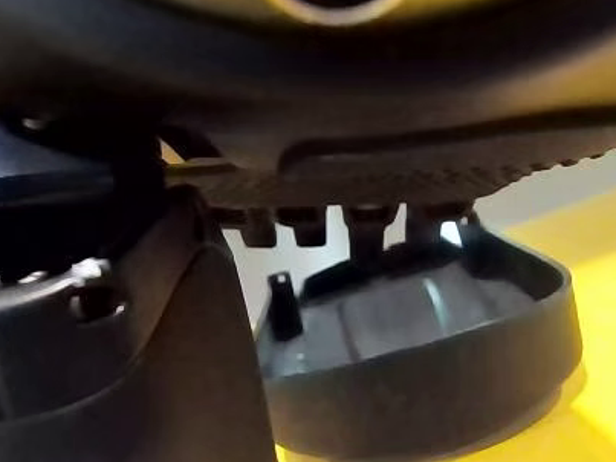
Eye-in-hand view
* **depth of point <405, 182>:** 8 cm
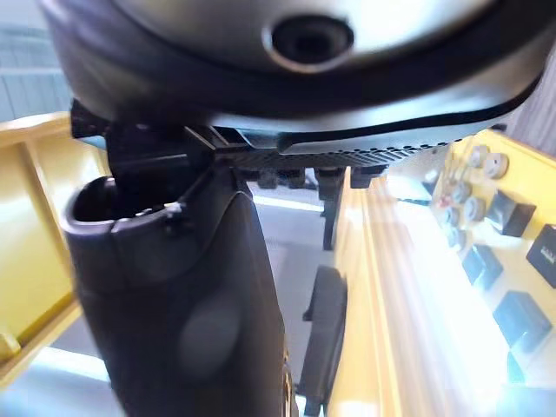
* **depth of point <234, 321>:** 6 cm
